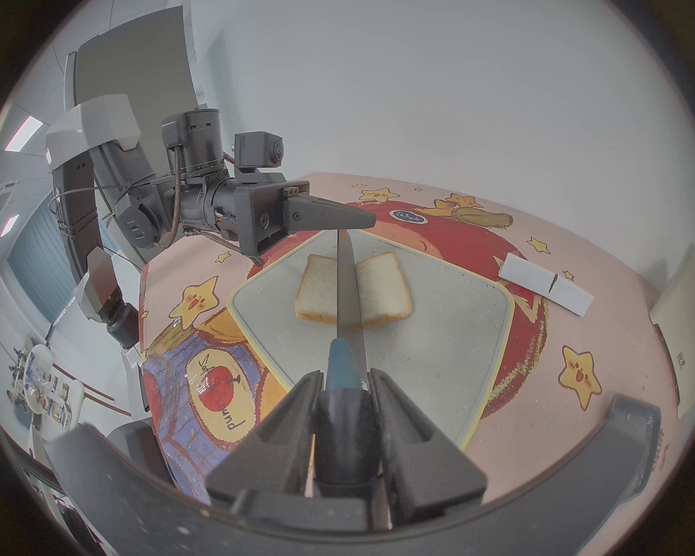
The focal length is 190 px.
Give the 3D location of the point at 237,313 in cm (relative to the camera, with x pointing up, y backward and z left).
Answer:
(-3.9, -18.4, 11.8)

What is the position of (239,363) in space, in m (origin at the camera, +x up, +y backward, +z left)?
(-0.076, -0.144, 0.095)

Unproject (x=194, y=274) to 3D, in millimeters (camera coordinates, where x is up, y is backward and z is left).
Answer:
(6, -254, 246)

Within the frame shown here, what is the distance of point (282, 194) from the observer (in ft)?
0.450

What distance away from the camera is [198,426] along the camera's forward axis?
10.2 cm

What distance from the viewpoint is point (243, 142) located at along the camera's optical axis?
4.73 inches

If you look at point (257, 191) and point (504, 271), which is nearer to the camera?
point (257, 191)

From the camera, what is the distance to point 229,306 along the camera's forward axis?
0.193m

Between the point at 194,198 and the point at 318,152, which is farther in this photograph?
the point at 318,152

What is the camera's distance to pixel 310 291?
17.5 cm

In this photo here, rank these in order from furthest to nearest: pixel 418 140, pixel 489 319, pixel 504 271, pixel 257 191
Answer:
1. pixel 418 140
2. pixel 504 271
3. pixel 489 319
4. pixel 257 191

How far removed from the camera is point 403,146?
37.1 centimetres

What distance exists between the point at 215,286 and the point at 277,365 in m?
0.159

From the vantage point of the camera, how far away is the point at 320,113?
433mm

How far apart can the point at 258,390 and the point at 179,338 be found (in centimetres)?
13.3

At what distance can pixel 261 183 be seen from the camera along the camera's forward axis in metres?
0.134

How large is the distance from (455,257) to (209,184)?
0.905 feet

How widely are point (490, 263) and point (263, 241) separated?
0.805 ft

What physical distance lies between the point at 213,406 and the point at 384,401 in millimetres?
148

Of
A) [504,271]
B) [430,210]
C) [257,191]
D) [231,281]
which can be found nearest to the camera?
[257,191]

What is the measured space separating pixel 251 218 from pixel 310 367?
11.6 centimetres

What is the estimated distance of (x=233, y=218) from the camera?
14.0 cm

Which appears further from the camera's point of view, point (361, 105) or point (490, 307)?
point (361, 105)
